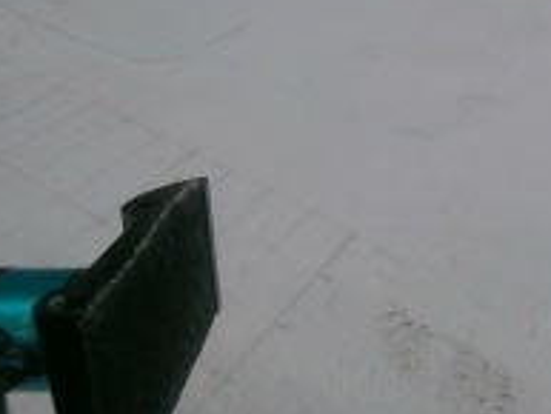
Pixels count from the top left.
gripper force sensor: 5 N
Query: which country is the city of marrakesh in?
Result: marrakesh is in morocco.
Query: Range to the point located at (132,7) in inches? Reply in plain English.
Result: The camera is separated from the point located at (132,7) by 14.0 inches.
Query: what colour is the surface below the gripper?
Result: it's a pale whitish grey.
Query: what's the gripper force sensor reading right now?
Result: it's reading 5 N.
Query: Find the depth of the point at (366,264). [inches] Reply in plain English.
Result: From the lens, the point at (366,264) is about 8.5 inches away.
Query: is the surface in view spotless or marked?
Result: it's marked, with faint lines and some specks on it.
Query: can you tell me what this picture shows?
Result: it's a close view of a black gripper finger with a teal part behind it, over a pale surface with faint lines and a patch of brownish specks.
